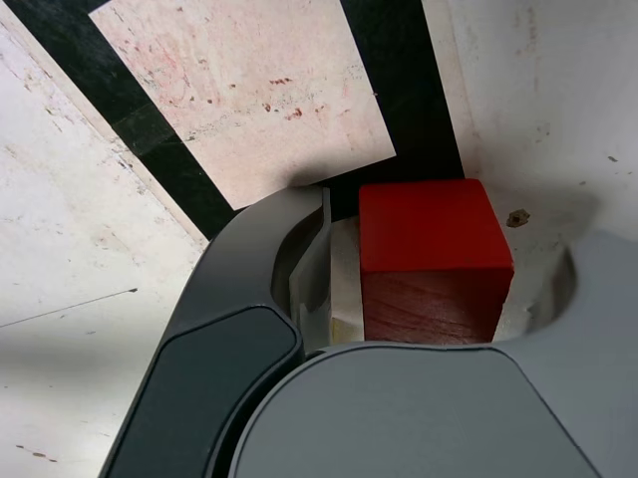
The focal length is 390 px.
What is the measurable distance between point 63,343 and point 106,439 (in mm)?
154

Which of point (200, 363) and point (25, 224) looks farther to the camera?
point (25, 224)

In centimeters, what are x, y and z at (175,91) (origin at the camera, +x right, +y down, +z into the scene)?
(-4.1, -4.3, 11.3)

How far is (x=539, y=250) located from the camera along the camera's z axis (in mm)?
147

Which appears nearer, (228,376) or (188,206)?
(228,376)

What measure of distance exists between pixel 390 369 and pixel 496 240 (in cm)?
6.1

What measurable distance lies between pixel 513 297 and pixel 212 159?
13.5cm

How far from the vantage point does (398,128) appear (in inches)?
4.61

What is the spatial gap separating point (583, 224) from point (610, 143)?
0.106 ft

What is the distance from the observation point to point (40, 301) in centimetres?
19.0

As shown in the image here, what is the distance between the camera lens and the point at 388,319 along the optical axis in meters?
0.11

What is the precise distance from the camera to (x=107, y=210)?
14.6cm

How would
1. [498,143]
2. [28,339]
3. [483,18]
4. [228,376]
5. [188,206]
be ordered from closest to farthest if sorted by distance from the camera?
[228,376] < [483,18] < [498,143] < [188,206] < [28,339]

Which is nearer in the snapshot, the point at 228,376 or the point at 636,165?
the point at 228,376

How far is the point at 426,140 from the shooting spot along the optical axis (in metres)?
0.12

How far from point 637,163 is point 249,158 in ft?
0.40

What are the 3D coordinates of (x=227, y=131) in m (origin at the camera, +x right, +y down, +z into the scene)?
(-0.027, -0.034, 0.121)

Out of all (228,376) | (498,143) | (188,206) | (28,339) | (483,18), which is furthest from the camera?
(28,339)

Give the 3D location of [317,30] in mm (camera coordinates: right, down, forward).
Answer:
(0, -54, 100)

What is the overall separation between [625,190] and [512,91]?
0.186 ft

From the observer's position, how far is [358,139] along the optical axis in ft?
0.39

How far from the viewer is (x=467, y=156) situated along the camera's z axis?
122 millimetres

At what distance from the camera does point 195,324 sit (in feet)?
0.25
